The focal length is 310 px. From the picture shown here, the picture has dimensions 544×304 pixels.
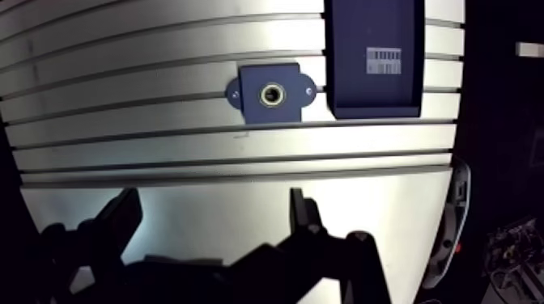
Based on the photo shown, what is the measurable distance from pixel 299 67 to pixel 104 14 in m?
0.285

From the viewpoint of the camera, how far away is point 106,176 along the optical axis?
0.465 meters

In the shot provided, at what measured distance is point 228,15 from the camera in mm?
366

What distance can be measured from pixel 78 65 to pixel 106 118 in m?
0.095

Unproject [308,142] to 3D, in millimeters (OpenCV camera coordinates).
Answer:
(57, -25, 440)

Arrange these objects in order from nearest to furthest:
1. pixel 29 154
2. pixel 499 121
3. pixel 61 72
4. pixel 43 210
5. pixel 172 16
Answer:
pixel 172 16 → pixel 61 72 → pixel 29 154 → pixel 43 210 → pixel 499 121

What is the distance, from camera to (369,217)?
1.588 feet

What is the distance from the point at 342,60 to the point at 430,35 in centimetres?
13.9

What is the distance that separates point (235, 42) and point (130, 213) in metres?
0.293

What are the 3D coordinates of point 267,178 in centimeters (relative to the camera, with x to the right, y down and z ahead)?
(-0.2, 2.7, 46.1)

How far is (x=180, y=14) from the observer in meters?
0.364

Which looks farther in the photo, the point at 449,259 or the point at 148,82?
the point at 449,259

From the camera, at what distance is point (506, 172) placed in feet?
4.950

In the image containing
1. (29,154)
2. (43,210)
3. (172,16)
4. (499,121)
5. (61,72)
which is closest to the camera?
(172,16)

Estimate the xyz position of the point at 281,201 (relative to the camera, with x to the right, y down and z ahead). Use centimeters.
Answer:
(1.9, 6.3, 47.1)

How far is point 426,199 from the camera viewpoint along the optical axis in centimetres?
46.6

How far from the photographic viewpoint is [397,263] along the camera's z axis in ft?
1.734

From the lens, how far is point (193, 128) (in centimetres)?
43.7

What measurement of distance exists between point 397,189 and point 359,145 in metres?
0.099

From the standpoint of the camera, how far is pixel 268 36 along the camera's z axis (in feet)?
1.243

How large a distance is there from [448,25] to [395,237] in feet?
1.186
